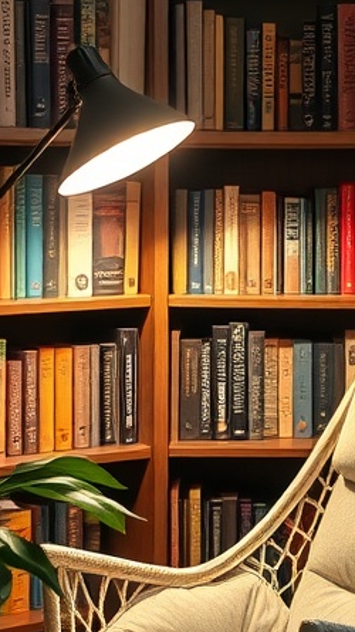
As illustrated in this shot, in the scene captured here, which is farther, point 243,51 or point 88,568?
point 243,51

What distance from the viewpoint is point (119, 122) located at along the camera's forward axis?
7.46ft

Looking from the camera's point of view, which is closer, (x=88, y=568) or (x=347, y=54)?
(x=88, y=568)

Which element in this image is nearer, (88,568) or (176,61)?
(88,568)

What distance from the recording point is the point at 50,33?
129 inches

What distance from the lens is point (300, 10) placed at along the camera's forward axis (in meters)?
3.63

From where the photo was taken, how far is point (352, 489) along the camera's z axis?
3.03 m

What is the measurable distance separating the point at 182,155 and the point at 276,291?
441mm

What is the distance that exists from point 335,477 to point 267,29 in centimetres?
110

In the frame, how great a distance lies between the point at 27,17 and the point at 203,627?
4.57 ft

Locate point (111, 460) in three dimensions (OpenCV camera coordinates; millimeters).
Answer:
(-148, 326, 3296)

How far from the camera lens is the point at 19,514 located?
323 centimetres

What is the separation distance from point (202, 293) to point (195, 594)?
30.6 inches

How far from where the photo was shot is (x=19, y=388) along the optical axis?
3242 mm

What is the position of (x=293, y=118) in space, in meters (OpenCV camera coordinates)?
(0.28, -0.47, 3.45)

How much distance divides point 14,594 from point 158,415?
1.67 feet

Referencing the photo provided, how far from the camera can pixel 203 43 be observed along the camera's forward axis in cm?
338

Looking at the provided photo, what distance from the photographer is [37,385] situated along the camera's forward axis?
10.7 ft

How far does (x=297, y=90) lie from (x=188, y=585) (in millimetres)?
1217

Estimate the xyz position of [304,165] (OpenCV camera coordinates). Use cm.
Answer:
(32, -38, 364)

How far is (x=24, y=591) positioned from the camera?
3.27 meters
